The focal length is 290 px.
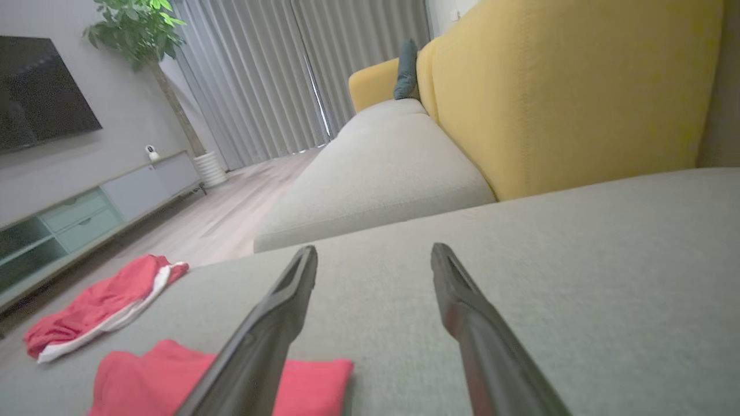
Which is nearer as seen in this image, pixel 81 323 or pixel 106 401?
pixel 106 401

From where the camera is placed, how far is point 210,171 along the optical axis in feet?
10.547

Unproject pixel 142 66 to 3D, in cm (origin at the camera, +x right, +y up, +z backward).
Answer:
(-233.4, 168.9, -281.8)

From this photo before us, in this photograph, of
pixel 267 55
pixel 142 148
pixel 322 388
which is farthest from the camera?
pixel 267 55

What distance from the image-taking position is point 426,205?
1.890ft

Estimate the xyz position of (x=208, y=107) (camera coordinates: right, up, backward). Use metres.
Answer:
(-2.113, 1.615, -3.674)

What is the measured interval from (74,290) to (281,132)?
9.059 ft

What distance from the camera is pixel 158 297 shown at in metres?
0.428

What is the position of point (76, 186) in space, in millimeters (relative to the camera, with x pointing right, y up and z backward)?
(-2276, 349, -2116)

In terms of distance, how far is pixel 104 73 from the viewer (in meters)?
2.473

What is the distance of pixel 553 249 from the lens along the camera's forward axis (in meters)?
0.266

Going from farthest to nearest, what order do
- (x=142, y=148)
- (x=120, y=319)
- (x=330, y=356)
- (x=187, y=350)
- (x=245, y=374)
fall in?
1. (x=142, y=148)
2. (x=120, y=319)
3. (x=187, y=350)
4. (x=330, y=356)
5. (x=245, y=374)

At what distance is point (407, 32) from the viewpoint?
315.6 centimetres

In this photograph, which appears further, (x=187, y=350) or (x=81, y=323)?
(x=81, y=323)

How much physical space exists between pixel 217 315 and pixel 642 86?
2.146ft

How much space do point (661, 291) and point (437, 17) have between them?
10.091 ft

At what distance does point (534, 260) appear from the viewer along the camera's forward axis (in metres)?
0.259

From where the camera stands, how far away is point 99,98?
240.2 centimetres

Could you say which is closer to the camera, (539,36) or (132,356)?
(132,356)

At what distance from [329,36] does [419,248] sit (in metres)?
3.704

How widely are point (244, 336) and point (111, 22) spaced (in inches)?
150.53

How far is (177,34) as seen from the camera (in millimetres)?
3045

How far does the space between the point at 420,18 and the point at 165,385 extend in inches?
151.74
